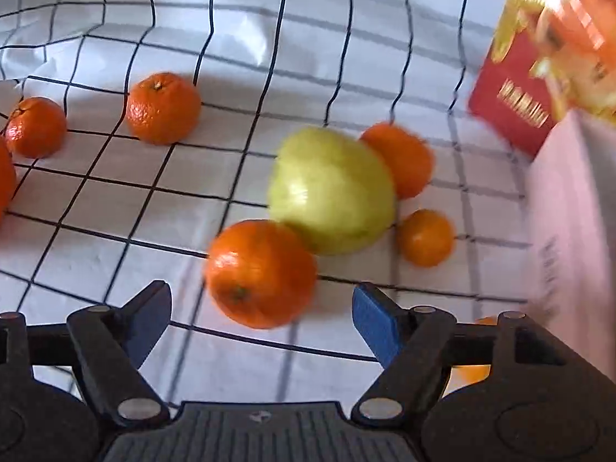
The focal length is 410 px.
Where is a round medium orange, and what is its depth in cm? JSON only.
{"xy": [261, 272], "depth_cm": 15.6}
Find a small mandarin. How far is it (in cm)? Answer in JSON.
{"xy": [37, 127], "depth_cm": 23.8}
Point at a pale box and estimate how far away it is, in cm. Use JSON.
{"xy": [569, 240], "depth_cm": 16.0}
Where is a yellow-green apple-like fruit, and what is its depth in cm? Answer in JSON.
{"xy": [333, 196], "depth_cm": 17.2}
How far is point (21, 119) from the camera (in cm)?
23.5
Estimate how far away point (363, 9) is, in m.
0.261
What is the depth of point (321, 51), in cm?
26.3
